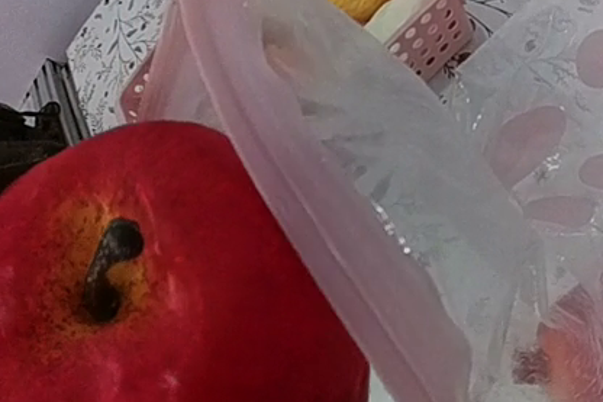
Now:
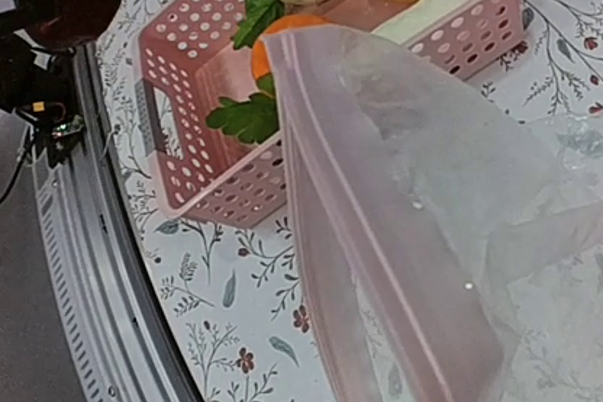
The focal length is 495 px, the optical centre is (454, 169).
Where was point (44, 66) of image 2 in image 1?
[32, 124]
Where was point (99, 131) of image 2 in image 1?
hidden
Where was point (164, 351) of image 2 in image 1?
hidden
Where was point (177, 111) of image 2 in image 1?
hidden
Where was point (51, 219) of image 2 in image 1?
hidden
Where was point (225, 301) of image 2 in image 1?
hidden
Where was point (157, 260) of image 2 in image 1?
hidden
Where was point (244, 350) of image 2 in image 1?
hidden
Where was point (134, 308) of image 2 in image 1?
hidden
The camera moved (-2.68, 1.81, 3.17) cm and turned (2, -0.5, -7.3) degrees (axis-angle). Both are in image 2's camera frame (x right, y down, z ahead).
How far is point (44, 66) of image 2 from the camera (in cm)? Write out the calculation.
Match in image 1: (32, 124)
Lens distortion: too large to triangulate
Depth by eye: about 53.3 cm
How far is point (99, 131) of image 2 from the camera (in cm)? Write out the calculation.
Match in image 1: hidden, so can't triangulate
Depth by eye: about 47.1 cm
